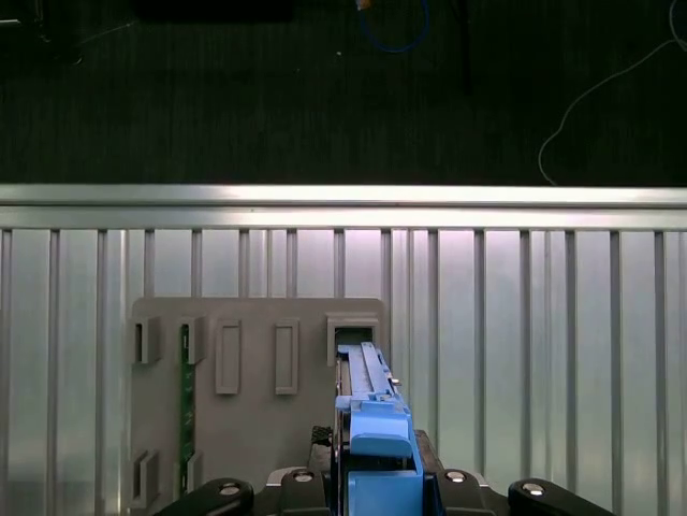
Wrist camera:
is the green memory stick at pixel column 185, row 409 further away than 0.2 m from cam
Yes
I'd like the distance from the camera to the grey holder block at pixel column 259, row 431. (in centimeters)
The grey holder block at pixel column 259, row 431 sits about 34.2 cm away.
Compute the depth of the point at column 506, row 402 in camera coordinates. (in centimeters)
I'd say 36.0 cm.
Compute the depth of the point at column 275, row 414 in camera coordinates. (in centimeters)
It's about 34.2 cm away.
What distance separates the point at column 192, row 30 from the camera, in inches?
Somewhere near 46.6 in.
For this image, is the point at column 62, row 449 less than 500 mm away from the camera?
Yes
